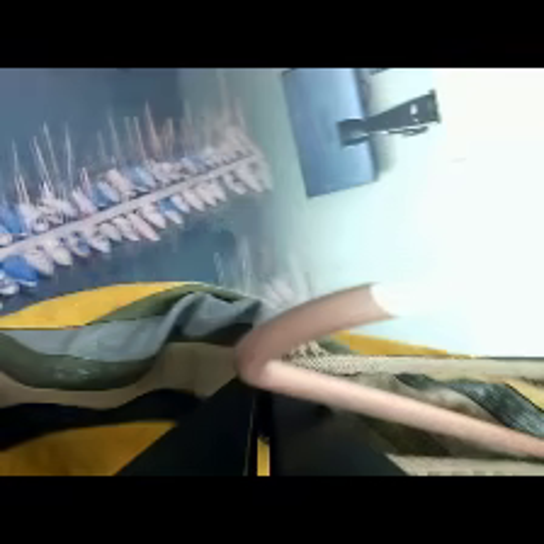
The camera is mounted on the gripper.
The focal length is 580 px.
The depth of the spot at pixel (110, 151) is 13.5 inches.
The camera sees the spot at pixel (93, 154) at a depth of 13.1 inches.
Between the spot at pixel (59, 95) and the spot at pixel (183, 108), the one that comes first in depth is the spot at pixel (59, 95).
